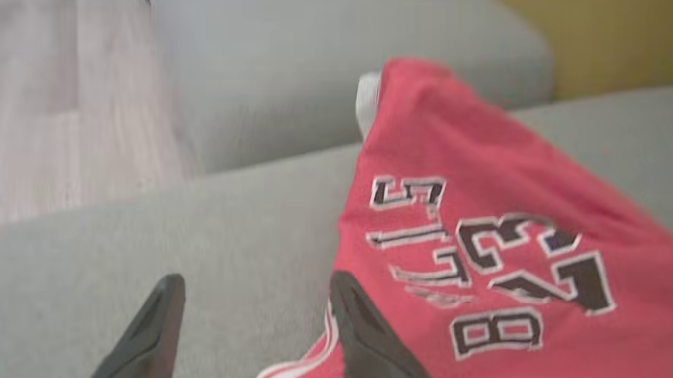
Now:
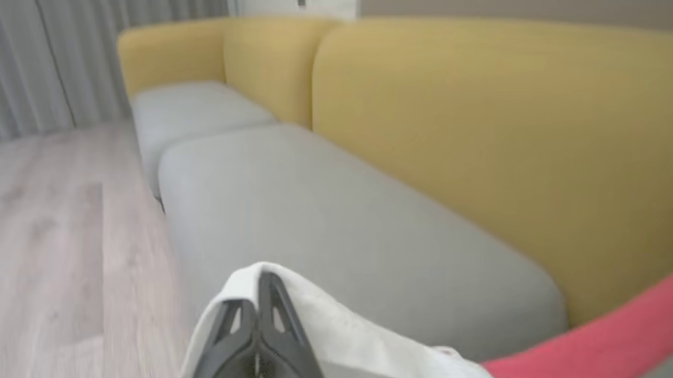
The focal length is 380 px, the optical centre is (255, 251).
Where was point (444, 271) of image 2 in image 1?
[440, 16]
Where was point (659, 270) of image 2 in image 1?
[655, 34]
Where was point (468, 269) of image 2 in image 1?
[465, 19]
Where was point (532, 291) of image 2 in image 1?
[523, 47]
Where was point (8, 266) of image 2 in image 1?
out of view
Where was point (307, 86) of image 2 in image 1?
out of view
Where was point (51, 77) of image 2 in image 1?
out of view
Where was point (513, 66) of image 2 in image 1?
out of view
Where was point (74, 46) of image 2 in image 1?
out of view
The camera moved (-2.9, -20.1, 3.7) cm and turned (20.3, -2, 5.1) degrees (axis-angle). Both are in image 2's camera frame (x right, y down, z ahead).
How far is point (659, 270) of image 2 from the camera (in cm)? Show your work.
In image 1: (655, 34)
Lens distortion: too large to triangulate
Estimated depth ≈ 53.4 cm
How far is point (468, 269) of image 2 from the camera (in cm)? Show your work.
In image 1: (465, 19)
Lens distortion: too large to triangulate
Estimated depth ≈ 62.3 cm
